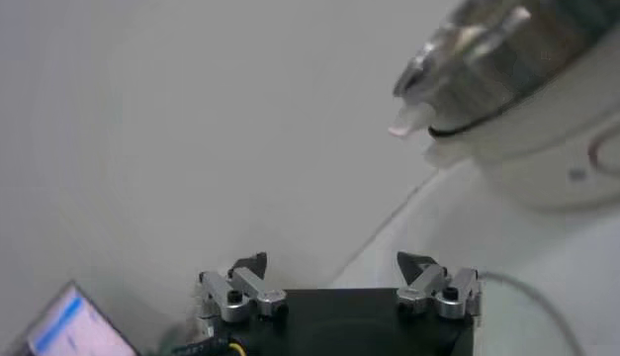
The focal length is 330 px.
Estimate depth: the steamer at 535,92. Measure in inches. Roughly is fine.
About 11 in.
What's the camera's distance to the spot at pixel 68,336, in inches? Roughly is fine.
About 28 in.
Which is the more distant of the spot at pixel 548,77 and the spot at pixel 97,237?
The spot at pixel 97,237.
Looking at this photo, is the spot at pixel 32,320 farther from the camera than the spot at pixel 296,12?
Yes.
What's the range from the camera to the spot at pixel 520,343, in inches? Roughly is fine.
About 11 in.
